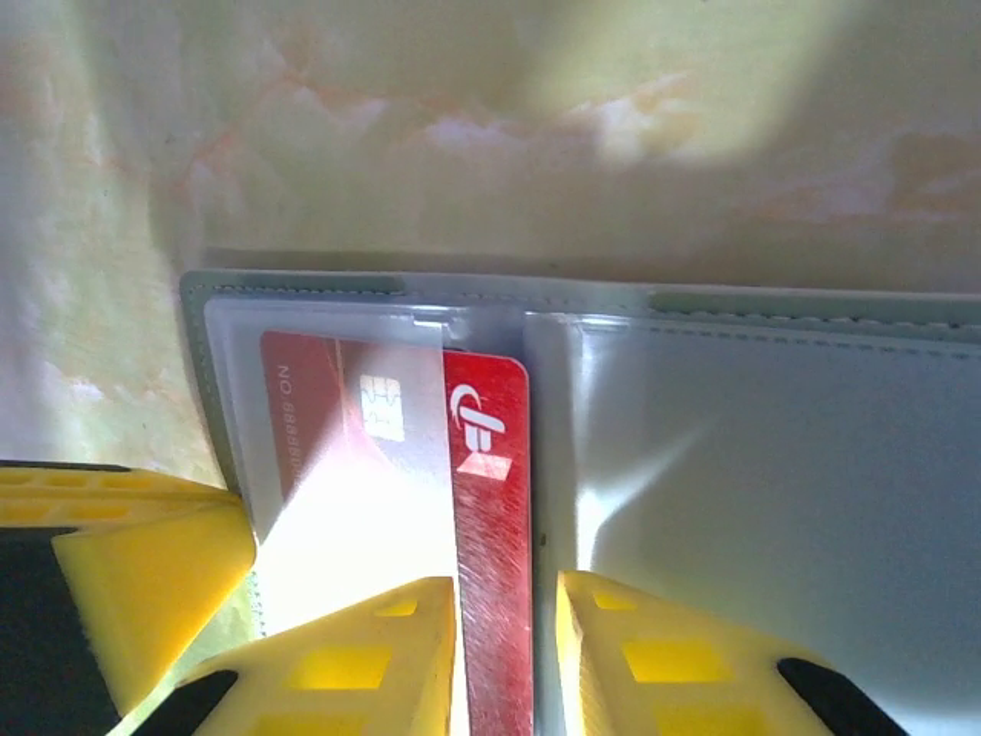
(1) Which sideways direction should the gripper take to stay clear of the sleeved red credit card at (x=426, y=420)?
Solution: right
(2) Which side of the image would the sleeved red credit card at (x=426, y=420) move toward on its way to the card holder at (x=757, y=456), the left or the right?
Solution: right
